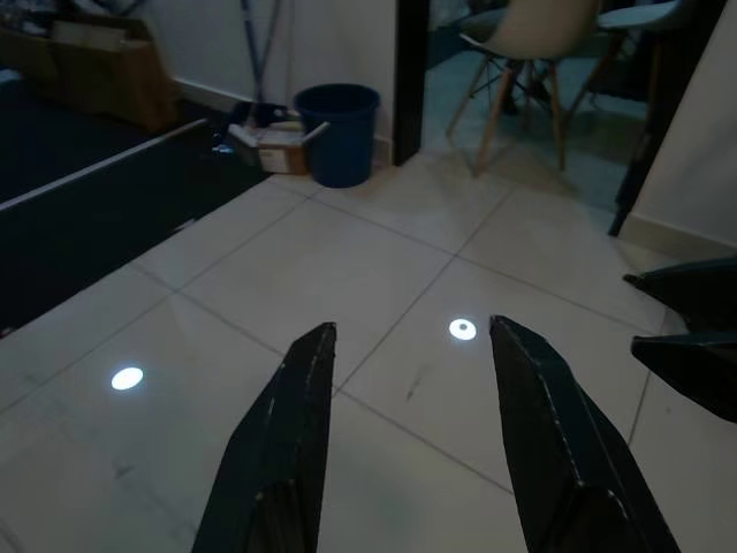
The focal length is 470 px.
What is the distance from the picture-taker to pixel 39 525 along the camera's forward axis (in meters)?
0.840

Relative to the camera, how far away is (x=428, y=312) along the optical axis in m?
1.202

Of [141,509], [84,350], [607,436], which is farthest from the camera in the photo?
[84,350]

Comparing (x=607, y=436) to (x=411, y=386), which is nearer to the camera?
(x=607, y=436)

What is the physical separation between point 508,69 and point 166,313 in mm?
1318

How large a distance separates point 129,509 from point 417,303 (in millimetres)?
763

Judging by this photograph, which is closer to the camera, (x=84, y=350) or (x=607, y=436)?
(x=607, y=436)

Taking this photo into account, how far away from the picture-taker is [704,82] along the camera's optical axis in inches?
43.48

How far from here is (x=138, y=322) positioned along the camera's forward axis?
3.880 ft

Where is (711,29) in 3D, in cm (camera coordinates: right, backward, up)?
(75.7, -105.3, 55.5)

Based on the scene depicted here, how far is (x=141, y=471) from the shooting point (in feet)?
2.959

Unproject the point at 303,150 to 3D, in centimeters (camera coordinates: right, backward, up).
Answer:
(-24.9, -165.5, 44.5)

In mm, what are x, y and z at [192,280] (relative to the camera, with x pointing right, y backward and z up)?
(-502, -1298, -12)

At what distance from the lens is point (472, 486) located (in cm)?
88.6

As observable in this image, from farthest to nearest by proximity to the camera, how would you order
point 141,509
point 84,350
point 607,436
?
point 84,350 → point 141,509 → point 607,436

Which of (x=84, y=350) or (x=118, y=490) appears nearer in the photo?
(x=118, y=490)

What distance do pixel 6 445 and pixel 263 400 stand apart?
1.162 m

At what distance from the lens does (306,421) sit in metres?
0.078

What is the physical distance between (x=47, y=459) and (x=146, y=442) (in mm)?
188

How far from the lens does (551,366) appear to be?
0.086 m

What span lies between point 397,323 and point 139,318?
659 millimetres

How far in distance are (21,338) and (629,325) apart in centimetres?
150.5

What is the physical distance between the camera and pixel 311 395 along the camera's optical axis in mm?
84
